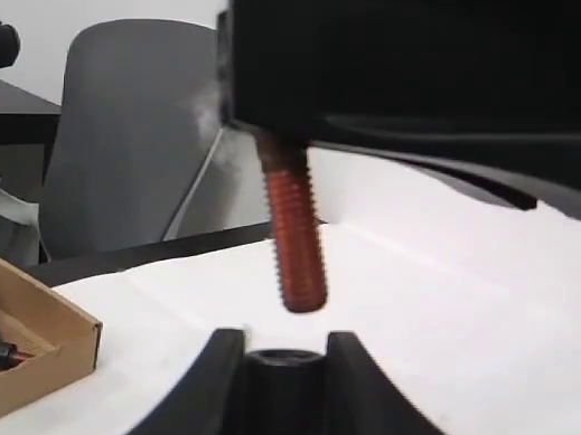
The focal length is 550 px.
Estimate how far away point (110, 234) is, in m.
1.01
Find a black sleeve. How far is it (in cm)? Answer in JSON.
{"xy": [283, 428], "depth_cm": 10.0}
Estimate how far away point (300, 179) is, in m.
0.09
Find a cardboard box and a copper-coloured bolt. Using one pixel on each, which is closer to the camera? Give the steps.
Cardboard box: at (47, 329), depth ≈ 44.4 cm
Copper-coloured bolt: at (294, 244), depth ≈ 9.1 cm
Depths: 9.1 < 44.4
Closer: copper-coloured bolt
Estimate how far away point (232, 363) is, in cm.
9.9
